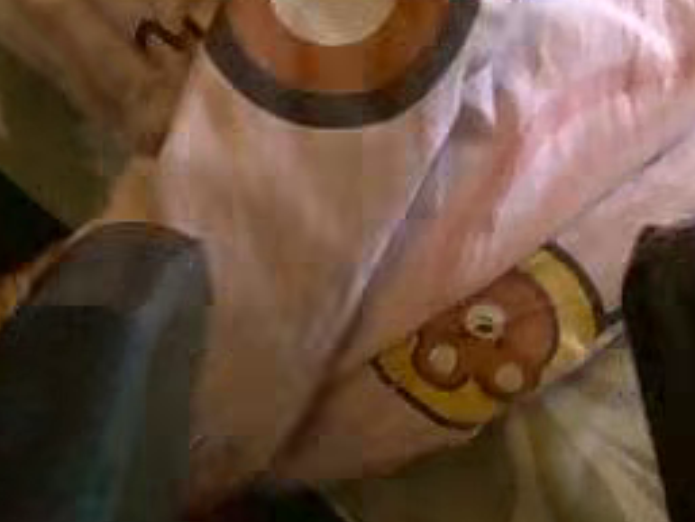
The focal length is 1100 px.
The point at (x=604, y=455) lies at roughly 38.9 cm from the camera.
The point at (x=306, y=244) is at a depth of 35.8 cm.
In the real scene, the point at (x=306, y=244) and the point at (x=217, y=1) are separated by 8.7 cm, point to point.
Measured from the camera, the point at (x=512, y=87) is 38.7 cm away.
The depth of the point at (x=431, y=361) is 38.5 cm.
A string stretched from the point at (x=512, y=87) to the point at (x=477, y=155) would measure 2.9 cm.
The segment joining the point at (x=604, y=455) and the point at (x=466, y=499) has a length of 7.9 cm.
